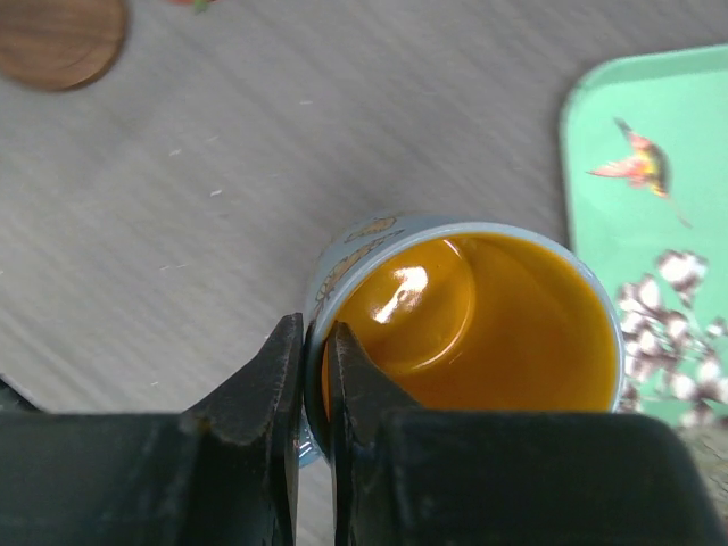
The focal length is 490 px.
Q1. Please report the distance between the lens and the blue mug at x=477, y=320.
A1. 19.0 centimeters

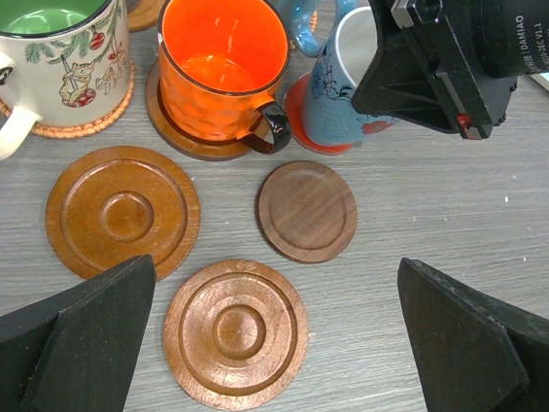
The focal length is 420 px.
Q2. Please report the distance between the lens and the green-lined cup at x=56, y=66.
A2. 24.8 centimeters

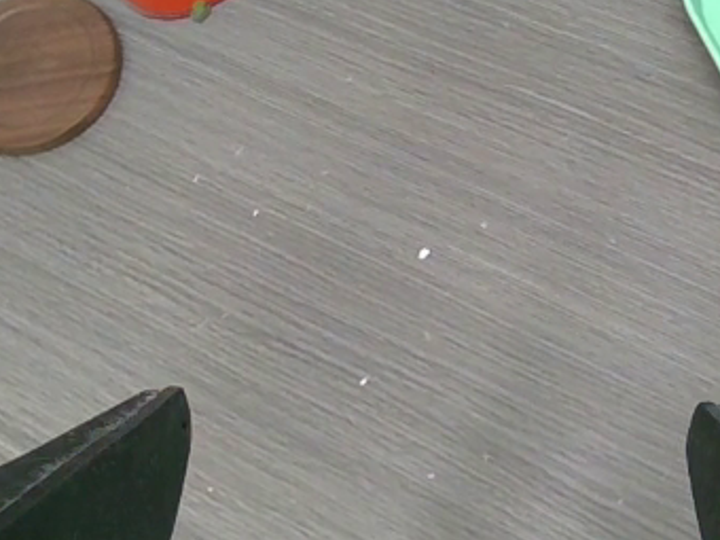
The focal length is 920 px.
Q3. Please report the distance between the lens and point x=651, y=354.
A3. 37.0 centimeters

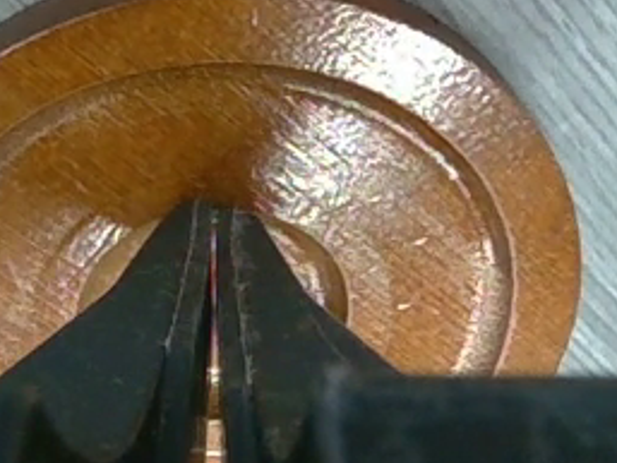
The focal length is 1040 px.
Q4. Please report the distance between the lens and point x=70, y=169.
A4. 13.8 centimeters

